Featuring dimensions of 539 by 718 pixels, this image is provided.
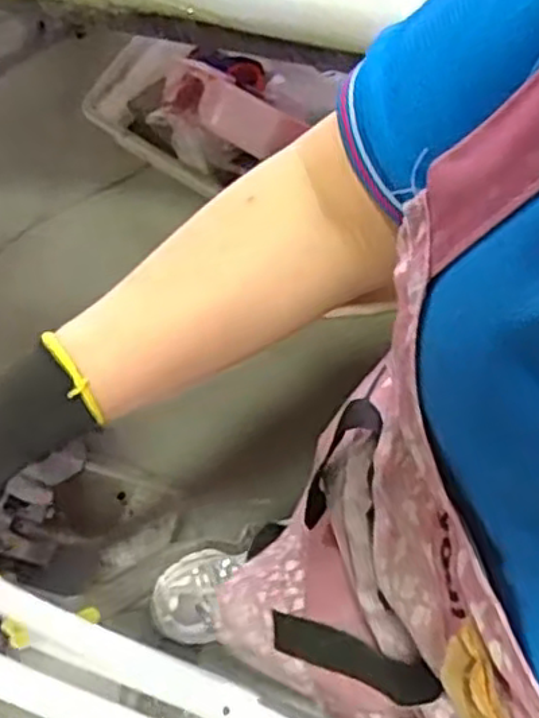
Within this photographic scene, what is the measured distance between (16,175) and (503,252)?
5.823 feet

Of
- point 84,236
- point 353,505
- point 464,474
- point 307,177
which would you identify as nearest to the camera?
point 464,474

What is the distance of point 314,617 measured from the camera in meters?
0.690

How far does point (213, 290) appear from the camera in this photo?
0.378 metres

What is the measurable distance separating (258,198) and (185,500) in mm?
1052

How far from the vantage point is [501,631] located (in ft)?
0.876

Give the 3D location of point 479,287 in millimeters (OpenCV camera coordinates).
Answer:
(63, -21, 245)

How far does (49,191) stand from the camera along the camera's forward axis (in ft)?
5.836

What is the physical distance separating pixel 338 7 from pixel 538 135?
1.766ft

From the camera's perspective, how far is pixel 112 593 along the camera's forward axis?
127.1 cm

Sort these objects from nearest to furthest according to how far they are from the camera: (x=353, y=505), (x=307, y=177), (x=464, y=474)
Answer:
(x=464, y=474)
(x=307, y=177)
(x=353, y=505)

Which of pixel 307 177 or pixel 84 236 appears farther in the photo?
pixel 84 236

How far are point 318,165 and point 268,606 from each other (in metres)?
0.488

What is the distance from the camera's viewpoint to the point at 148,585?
1289 mm

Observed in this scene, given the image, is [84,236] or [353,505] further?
[84,236]

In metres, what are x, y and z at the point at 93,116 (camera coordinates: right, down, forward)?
(-0.371, -0.514, 1.735)

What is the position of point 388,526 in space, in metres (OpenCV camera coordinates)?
(0.061, 0.085, 0.425)

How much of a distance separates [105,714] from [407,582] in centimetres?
14.8

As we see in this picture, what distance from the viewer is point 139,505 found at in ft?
4.378

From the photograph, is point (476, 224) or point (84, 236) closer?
point (476, 224)

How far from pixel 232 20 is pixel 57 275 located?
1031 millimetres

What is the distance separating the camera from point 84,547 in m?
1.324

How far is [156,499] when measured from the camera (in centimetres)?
135.9
